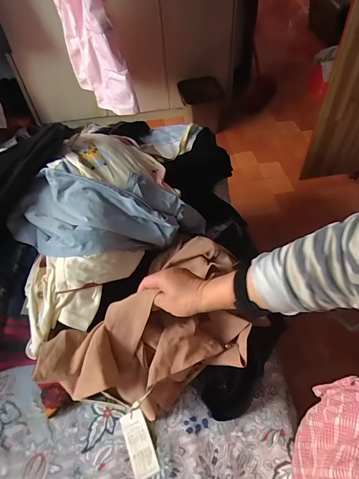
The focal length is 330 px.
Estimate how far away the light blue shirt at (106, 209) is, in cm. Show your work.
Edges: (12, 213), (179, 228)
Physical size ≈ 33.5 cm
Apparent size = √((179 − 12)² + (228 − 213)²) = 168 px
Depth = focal length × physical size / apparent size = 330 × 33.5 / 168 = 65.8 cm
